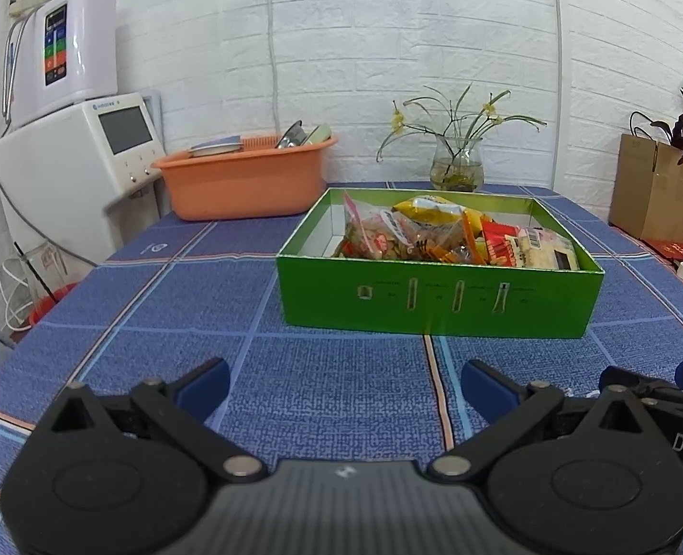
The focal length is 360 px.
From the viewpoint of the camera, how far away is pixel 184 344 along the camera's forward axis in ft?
0.974

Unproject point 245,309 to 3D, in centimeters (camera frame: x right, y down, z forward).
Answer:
(-9.5, 3.2, 34.5)

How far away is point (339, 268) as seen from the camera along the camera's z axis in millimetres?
279

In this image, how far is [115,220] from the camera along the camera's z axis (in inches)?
25.20

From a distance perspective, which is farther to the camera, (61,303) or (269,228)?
(269,228)

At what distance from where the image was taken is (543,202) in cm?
64.7

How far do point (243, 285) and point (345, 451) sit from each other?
0.241m

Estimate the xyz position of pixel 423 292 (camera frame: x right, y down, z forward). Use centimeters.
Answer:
(6.5, 1.2, 27.6)

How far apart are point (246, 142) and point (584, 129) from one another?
32.44 inches

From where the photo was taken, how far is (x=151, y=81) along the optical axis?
68.5 centimetres

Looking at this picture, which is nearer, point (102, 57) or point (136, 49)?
point (102, 57)

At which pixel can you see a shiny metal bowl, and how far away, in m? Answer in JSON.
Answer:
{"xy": [289, 135], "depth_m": 0.544}

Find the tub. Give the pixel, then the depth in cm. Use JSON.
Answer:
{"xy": [241, 187], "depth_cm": 54.8}

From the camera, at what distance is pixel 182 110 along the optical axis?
2.376 ft

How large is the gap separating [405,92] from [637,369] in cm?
68.5

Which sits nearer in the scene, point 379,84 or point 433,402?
point 433,402

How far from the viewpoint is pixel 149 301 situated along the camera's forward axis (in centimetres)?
36.5

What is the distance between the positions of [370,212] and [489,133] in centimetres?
59.2

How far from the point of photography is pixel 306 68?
0.678 metres

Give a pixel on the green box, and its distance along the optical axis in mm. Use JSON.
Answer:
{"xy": [438, 302], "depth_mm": 279}
